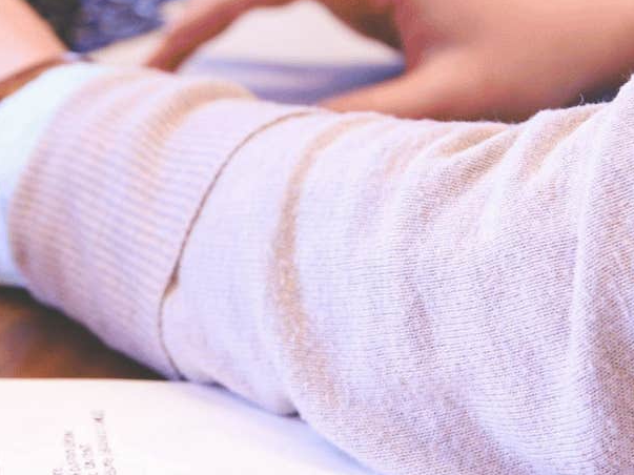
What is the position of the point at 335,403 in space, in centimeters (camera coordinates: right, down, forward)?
(1, 5, 53)

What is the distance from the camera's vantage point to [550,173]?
1.68ft

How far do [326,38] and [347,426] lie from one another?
0.39 metres

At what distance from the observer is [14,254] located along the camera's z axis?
61cm

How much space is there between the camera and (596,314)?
485 millimetres

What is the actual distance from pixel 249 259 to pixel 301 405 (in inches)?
2.0

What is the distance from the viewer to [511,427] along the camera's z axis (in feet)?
1.65

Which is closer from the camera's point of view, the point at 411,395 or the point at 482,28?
the point at 411,395

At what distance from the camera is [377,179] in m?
0.55

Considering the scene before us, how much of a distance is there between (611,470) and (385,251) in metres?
0.09

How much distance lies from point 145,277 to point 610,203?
0.16m

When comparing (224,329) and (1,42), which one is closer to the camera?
(224,329)

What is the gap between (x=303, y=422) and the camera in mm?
559

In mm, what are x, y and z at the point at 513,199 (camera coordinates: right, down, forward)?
(57, -12, 512)

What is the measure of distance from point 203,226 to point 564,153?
0.13m

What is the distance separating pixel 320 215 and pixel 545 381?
3.7 inches

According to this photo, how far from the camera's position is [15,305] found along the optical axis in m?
0.63

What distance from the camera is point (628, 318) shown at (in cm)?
48

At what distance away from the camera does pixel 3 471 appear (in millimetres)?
508

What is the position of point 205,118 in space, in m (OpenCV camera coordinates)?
(-0.04, -0.04, 0.60)

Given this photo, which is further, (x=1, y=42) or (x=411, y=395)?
(x=1, y=42)
